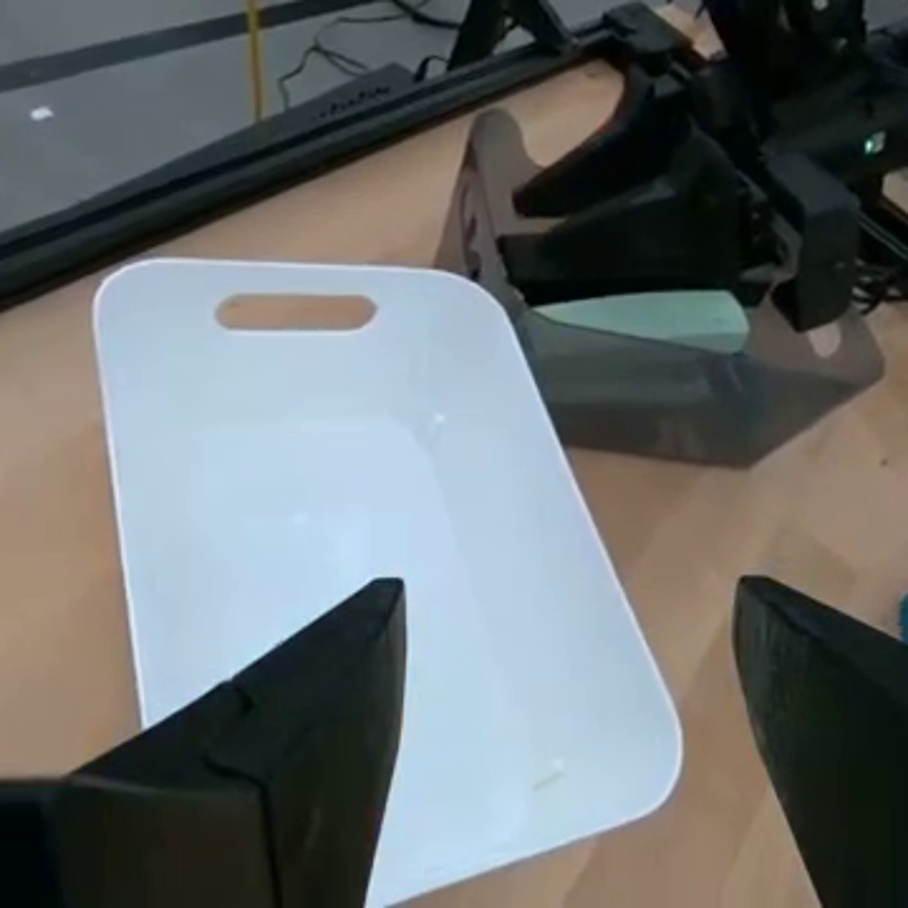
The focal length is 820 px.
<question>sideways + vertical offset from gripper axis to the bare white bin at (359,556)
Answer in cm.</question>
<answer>Aligning the claw with the bare white bin at (359,556) in the gripper's frame takes 6.2 cm to the left and 8.8 cm down.</answer>
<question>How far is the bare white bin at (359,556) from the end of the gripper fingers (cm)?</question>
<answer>From the end effector fingertips to the bare white bin at (359,556) it is 21.8 cm.</answer>
